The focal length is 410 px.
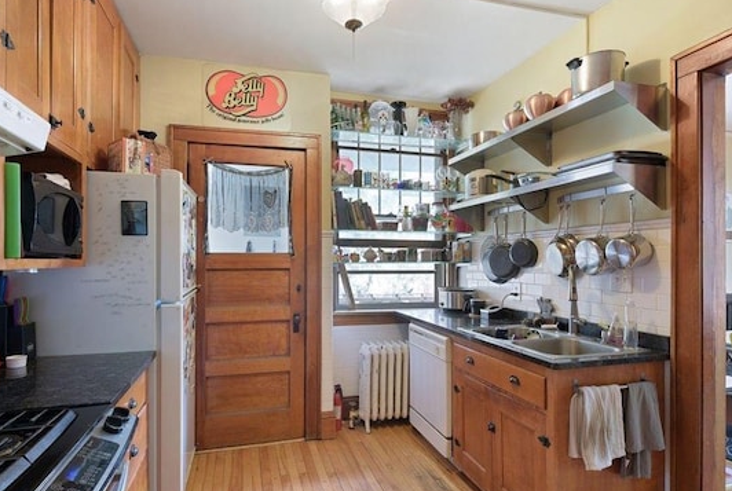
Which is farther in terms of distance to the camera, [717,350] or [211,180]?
[211,180]

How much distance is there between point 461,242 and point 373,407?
153 cm

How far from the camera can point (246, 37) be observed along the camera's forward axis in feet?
8.48

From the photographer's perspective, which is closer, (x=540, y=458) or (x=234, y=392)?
(x=540, y=458)

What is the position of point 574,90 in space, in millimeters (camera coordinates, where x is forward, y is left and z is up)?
(2159, -1078, 804)

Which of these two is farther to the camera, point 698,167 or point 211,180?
point 211,180

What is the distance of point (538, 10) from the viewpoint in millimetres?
2332

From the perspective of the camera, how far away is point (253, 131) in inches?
117

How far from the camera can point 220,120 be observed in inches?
115

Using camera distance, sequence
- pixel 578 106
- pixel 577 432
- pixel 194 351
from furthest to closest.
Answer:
pixel 194 351, pixel 578 106, pixel 577 432

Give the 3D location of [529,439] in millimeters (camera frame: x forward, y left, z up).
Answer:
(1888, -751, -897)

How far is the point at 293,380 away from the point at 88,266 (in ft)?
5.47

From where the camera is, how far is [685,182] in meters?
1.88

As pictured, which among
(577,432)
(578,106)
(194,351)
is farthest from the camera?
(194,351)

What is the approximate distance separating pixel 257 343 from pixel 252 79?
1916mm

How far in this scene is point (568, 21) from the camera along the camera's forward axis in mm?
2457

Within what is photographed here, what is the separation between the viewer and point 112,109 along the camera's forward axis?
2203 millimetres

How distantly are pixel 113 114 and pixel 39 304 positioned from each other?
108 cm

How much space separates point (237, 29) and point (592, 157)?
7.19ft

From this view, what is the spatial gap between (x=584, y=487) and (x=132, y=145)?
8.54 feet

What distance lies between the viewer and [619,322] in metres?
2.11

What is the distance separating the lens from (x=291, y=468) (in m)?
2.60

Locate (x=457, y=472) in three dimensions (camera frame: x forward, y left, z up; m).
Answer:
(2.52, -0.57, -1.41)
